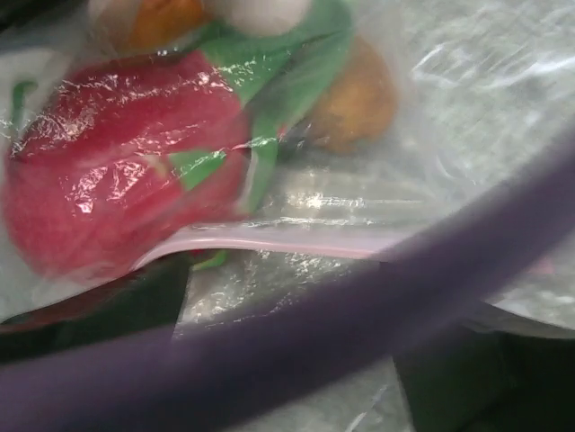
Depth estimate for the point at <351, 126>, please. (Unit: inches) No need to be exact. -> Around 8 inches
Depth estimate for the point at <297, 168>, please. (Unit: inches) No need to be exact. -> Around 8 inches
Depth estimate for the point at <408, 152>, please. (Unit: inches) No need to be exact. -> Around 8 inches
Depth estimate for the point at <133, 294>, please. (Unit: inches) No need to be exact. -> Around 4 inches
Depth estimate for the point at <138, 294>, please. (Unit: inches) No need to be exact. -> Around 4 inches
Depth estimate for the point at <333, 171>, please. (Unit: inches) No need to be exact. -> Around 8 inches
